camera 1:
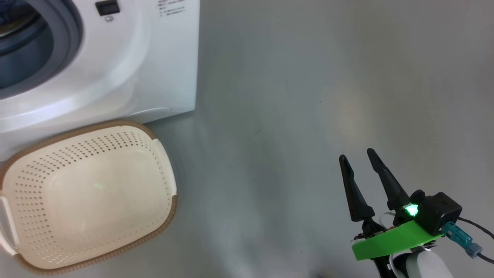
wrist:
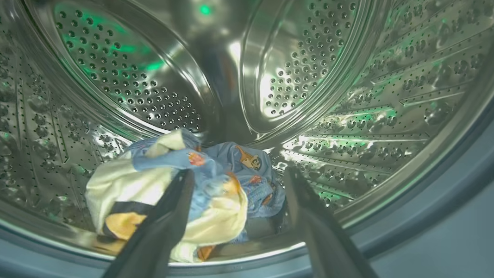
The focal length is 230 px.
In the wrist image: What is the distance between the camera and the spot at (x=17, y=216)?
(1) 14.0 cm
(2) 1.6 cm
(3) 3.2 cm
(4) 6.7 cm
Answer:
1
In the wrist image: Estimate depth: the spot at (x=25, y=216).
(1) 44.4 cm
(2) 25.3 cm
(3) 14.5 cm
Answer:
3
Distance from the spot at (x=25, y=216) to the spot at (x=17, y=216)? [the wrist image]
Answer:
0.5 cm
